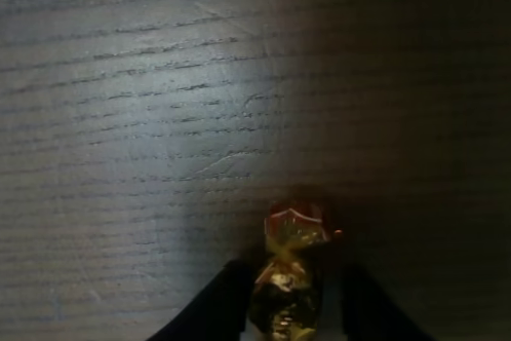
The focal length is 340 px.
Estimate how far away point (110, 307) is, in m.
0.10
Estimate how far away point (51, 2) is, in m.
0.08
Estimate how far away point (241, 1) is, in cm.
8.1
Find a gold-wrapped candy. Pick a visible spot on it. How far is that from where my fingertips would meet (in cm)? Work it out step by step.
Where the fingertips would meet: pixel (299, 262), depth ≈ 9.9 cm
Gold-wrapped candy: pixel (285, 300), depth ≈ 8.6 cm
Ahead = object depth - fingertip depth = 8.6 - 9.9 = -1.3 cm
Right of the fingertips ≈ -0.4 cm
Down from the fingertips ≈ 0.6 cm
Straight-line distance = √(ahead² + right² + down²) = √((-1.3)² + (-0.4)² + 0.6²) = 1.5 cm
